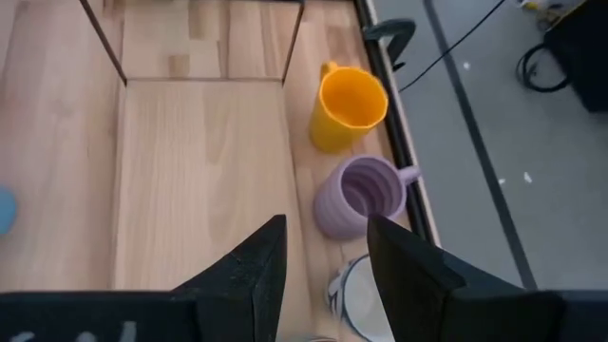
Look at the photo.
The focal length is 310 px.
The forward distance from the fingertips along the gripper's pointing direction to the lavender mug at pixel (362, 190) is twenty-six centimetres.
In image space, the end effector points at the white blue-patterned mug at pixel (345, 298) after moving down.
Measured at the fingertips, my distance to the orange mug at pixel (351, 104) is thirty-four centimetres.
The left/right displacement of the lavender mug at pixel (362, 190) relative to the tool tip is seven centimetres to the right.
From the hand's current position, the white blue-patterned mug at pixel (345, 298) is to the right.
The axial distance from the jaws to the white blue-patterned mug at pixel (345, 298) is fourteen centimetres.
